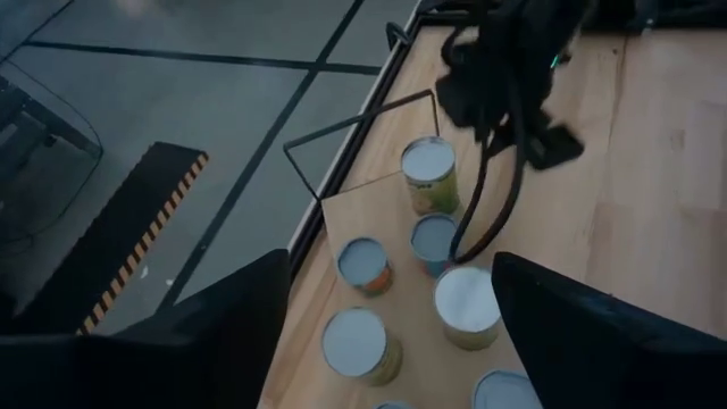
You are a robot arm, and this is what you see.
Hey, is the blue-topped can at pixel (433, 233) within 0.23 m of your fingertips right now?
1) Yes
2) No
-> 2
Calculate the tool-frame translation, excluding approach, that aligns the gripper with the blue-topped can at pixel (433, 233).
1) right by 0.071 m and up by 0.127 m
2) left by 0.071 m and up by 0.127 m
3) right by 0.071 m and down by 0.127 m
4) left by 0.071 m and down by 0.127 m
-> 3
